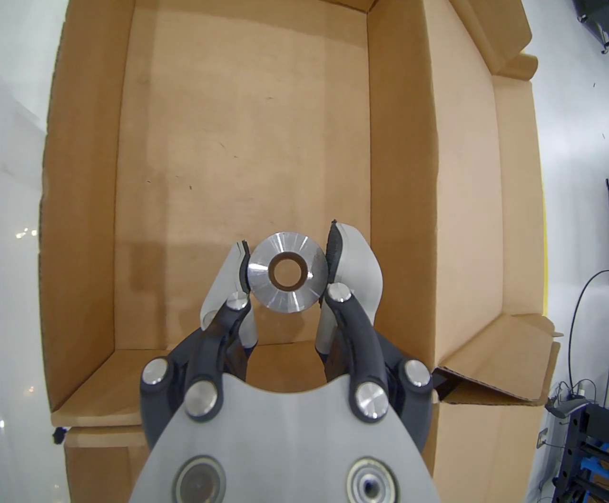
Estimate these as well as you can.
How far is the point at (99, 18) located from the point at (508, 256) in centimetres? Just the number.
44.3
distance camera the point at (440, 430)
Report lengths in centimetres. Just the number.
14.6
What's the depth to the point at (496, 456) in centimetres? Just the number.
26.5
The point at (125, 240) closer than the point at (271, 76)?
Yes.
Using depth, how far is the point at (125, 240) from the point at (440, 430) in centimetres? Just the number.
25.8
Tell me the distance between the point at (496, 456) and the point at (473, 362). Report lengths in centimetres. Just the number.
27.1
